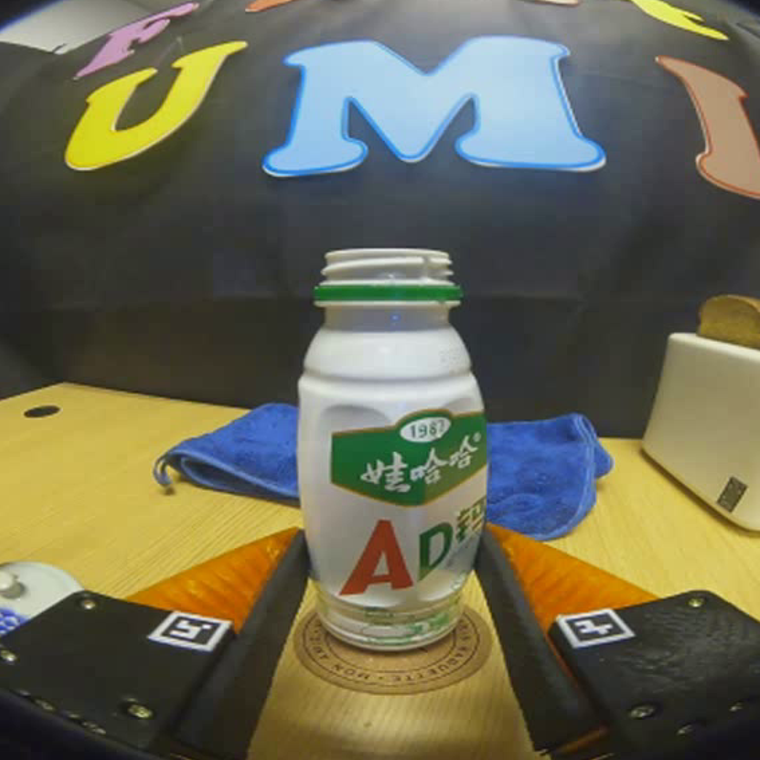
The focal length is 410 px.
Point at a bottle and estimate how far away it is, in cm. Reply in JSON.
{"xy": [390, 397], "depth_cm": 9.9}
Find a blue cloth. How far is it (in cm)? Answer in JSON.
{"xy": [247, 475], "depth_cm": 30.2}
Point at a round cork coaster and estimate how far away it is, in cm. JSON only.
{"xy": [378, 672], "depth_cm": 13.4}
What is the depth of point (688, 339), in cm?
27.6
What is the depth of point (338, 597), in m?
0.123
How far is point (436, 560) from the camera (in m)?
0.114
